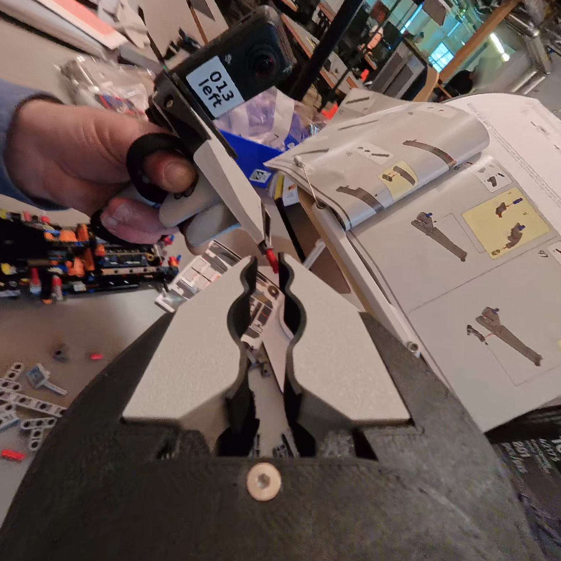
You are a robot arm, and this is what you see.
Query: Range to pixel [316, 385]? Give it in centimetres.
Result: 7.1 cm
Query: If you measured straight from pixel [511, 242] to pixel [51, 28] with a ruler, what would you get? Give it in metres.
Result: 0.797 m
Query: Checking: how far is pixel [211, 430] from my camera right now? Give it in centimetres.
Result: 6.9 cm
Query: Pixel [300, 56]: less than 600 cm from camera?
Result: yes
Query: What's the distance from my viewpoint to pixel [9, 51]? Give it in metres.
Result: 0.435 m
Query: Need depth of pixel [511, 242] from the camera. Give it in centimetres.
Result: 32.2 cm
